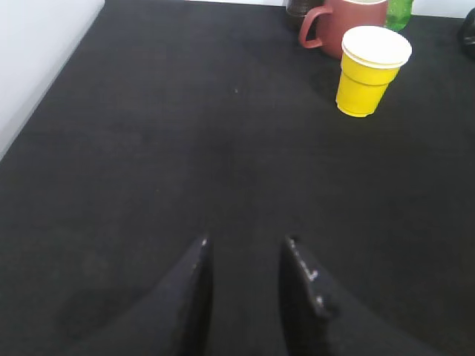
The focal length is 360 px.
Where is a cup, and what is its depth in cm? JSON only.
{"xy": [376, 51], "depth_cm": 38.5}
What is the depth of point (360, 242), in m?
0.320
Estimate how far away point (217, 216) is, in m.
0.333
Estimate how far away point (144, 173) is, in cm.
36.7
